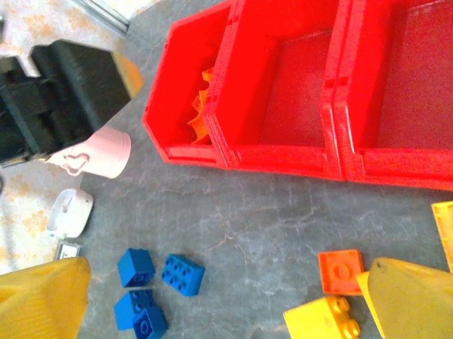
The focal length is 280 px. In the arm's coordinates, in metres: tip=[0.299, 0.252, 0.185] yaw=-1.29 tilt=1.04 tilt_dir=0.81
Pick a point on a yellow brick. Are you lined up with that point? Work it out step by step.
Yellow brick: pixel (322, 321)
Going straight down, the gripper lands at: (358, 275)
Error right in the image ≈ -0.030 m
Error up in the image ≈ -0.030 m
Image right, in the arm's axes = (cos(yaw), sin(yaw)) = (cos(-1.29), sin(-1.29)) = (0.277, -0.961)
Image up, in the arm's axes = (-sin(yaw), cos(yaw)) = (0.961, 0.277)
Move = error right × image right + error up × image up = -0.030 × (0.277, -0.961) + (-0.030) × (0.961, 0.277) = (-0.037, 0.021) m
Target = tip + move = (0.299, 0.252) + (-0.037, 0.021) = (0.262, 0.273) m
Distance to move = √((-0.037)² + 0.021²) = 0.043 m
Lined up (within 0.02 m)? 0.043 ≥ 0.02, so no
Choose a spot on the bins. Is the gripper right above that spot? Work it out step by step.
Bins: pixel (283, 152)
Going straight down, the gripper lands at: (358, 275)
Error right in the image ≈ -0.042 m
Error up in the image ≈ 0.103 m
Image right, in the arm's axes = (cos(yaw), sin(yaw)) = (cos(-1.29), sin(-1.29)) = (0.277, -0.961)
Image up, in the arm's axes = (-sin(yaw), cos(yaw)) = (0.961, 0.277)
Move = error right × image right + error up × image up = -0.042 × (0.277, -0.961) + 0.103 × (0.961, 0.277) = (0.087, 0.069) m
Target = tip + move = (0.299, 0.252) + (0.087, 0.069) = (0.386, 0.321) m
Distance to move = √(0.087² + 0.069²) = 0.111 m
Lined up (within 0.02 m)? 0.111 ≥ 0.02, so no
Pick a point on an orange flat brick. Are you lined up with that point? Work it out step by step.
Orange flat brick: pixel (341, 272)
Going straight down, the gripper lands at: (358, 275)
Error right in the image ≈ -0.019 m
Error up in the image ≈ 0.003 m
Image right, in the arm's axes = (cos(yaw), sin(yaw)) = (cos(-1.29), sin(-1.29)) = (0.277, -0.961)
Image up, in the arm's axes = (-sin(yaw), cos(yaw)) = (0.961, 0.277)
Move = error right × image right + error up × image up = -0.019 × (0.277, -0.961) + 0.003 × (0.961, 0.277) = (-0.002, 0.019) m
Target = tip + move = (0.299, 0.252) + (-0.002, 0.019) = (0.297, 0.271) m
Distance to move = √((-0.002)² + 0.019²) = 0.019 m
Lined up (within 0.02 m)? 0.019 < 0.02, so yes
